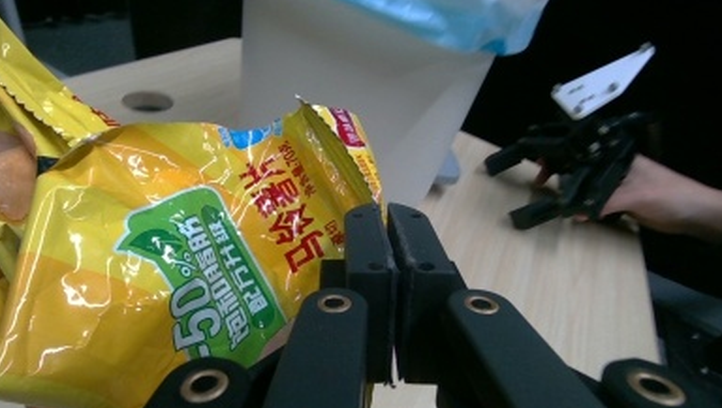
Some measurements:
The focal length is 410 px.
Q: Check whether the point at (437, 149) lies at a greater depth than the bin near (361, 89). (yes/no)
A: Yes
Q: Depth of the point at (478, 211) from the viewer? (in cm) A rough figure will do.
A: 41cm
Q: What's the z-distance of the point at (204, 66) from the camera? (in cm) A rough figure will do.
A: 52cm
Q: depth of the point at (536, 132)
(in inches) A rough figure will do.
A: 18in
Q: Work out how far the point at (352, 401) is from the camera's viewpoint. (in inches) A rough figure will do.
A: 2in
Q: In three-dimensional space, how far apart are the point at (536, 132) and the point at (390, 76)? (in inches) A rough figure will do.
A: 10in
